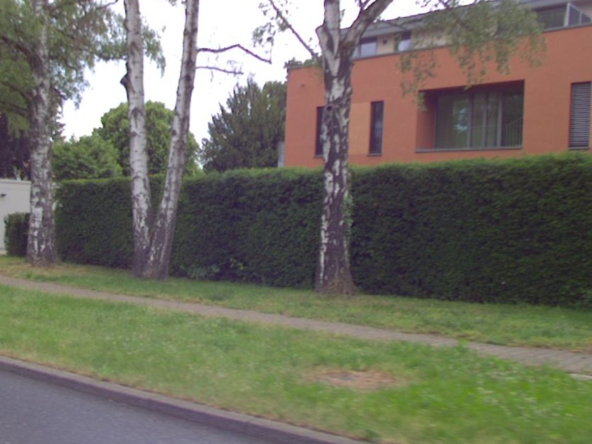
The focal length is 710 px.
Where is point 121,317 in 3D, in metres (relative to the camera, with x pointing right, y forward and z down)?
(-2.34, 9.26, 1.24)

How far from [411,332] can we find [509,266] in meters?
4.15

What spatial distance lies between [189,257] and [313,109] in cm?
1541

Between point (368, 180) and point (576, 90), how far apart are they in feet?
43.9

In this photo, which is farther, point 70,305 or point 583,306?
point 583,306

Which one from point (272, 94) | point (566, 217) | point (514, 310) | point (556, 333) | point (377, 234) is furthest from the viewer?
point (272, 94)

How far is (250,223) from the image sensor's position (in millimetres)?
16934

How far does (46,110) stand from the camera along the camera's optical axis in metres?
19.1

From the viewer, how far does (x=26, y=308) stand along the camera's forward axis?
1039 centimetres

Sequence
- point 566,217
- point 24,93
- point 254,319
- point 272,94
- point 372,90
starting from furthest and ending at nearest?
point 272,94 → point 372,90 → point 24,93 → point 566,217 → point 254,319

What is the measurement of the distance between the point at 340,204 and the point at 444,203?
216cm

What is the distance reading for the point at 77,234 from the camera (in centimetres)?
2141

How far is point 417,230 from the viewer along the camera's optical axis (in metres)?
14.2

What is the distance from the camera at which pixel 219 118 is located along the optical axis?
66.7 meters

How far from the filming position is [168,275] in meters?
15.9

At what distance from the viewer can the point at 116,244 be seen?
20167mm

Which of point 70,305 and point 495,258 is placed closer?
point 70,305

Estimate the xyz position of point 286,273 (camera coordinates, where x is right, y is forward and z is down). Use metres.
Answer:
(-0.27, 16.27, 1.15)

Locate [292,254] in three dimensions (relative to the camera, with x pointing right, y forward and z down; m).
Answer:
(-0.11, 16.02, 0.71)

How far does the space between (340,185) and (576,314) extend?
4.27 metres

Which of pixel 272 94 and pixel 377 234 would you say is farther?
pixel 272 94

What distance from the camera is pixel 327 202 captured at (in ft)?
42.9

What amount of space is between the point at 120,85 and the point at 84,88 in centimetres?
590
